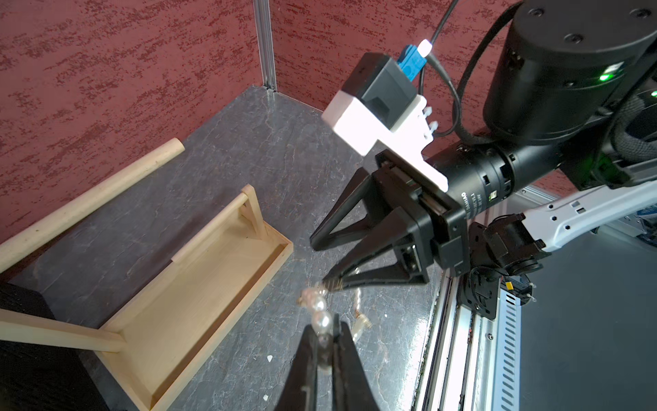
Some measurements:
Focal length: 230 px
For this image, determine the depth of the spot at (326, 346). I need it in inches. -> 3.3 in
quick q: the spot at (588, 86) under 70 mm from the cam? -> No
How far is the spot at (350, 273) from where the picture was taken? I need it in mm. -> 173 mm
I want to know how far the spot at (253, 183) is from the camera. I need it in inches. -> 22.5 in
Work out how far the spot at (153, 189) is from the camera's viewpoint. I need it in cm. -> 53.5 cm
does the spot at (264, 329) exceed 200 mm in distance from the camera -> Yes
